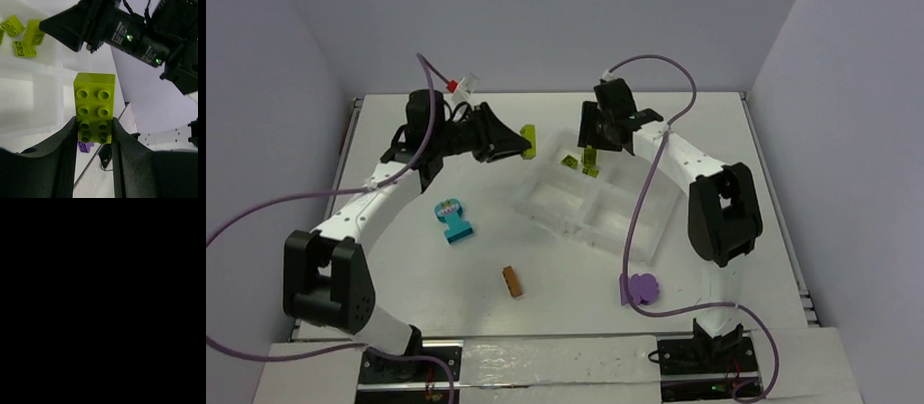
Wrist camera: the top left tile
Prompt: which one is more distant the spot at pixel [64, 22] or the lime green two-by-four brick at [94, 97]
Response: The spot at pixel [64, 22].

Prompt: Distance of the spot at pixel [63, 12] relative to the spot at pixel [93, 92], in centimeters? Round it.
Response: About 17 cm.

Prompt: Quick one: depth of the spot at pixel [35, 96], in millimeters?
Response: About 372 mm.

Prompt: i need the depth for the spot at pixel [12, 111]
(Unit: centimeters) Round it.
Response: About 33 cm.

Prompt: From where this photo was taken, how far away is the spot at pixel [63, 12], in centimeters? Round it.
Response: About 24 cm.

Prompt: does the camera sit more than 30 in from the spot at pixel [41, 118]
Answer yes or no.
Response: No.

